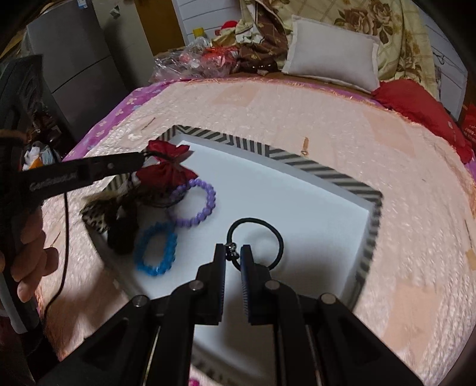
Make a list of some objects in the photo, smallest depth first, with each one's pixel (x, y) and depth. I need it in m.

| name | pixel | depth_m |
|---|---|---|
| white tray | [326, 219] | 0.178 |
| blue beaded bracelet | [139, 252] | 0.195 |
| purple beaded bracelet | [201, 216] | 0.206 |
| clear plastic bag | [197, 60] | 0.667 |

